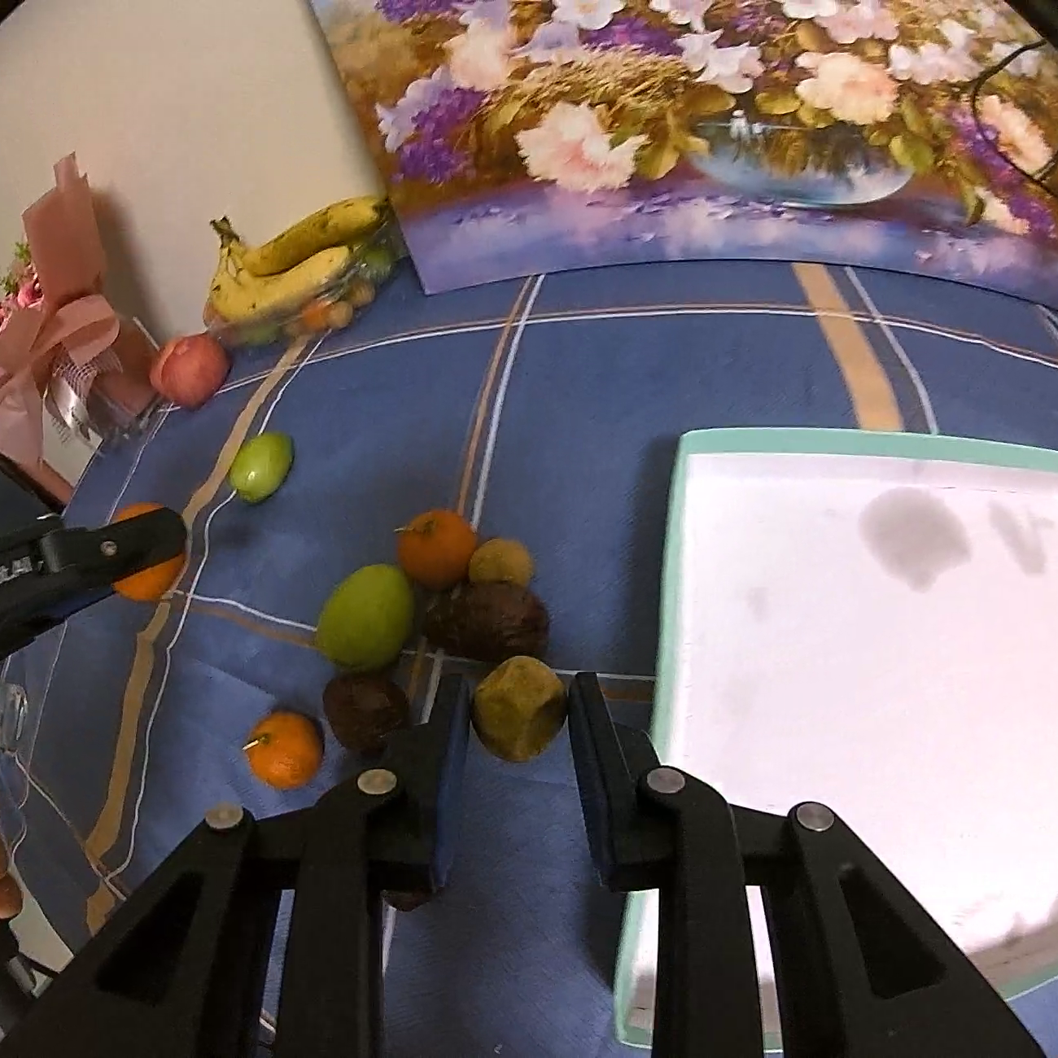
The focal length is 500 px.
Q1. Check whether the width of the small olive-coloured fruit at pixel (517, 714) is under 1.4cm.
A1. No.

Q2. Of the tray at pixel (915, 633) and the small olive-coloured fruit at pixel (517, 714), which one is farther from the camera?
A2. The tray.

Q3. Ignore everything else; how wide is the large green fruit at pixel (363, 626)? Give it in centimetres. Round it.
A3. About 4cm.

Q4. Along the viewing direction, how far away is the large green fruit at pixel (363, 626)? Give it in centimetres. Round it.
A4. About 20cm.

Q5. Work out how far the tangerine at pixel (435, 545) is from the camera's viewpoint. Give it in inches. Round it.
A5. About 8in.

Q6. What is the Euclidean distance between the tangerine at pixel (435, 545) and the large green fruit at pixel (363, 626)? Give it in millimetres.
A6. About 46mm.

